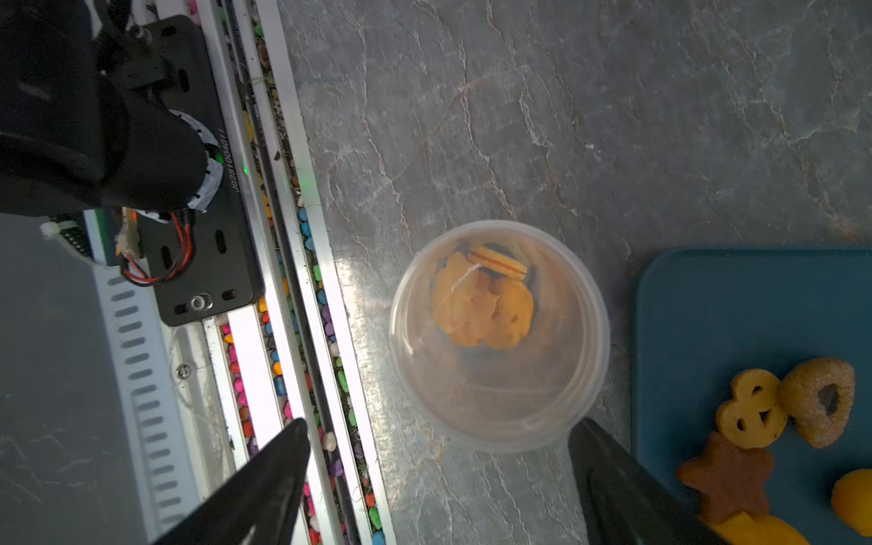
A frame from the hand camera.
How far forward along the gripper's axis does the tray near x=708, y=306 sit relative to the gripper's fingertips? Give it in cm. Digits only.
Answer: 11.0
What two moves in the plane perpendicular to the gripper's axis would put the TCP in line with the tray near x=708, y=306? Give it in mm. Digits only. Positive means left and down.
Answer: -179, 27
